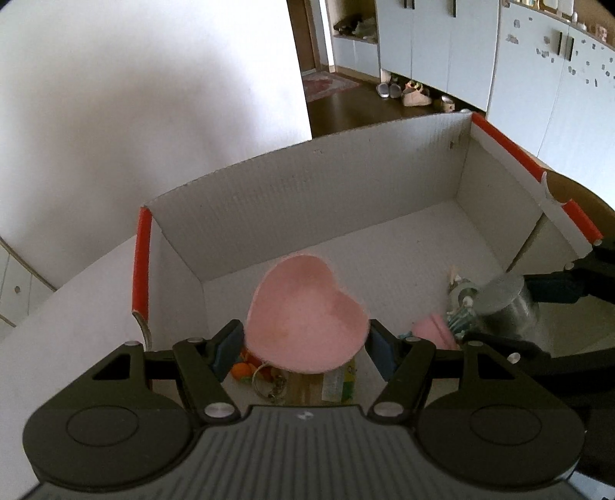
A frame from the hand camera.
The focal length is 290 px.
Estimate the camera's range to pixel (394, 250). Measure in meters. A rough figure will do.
0.24m from the camera.
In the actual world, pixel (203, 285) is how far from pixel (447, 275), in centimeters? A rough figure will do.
Around 21cm, point to point.
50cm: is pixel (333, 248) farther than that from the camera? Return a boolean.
false
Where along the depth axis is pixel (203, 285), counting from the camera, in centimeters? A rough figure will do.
Looks like 25cm.
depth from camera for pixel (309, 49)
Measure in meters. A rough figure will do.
It's roughly 2.19m from the lens.
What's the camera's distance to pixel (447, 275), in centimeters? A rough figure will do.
Estimated at 22cm.
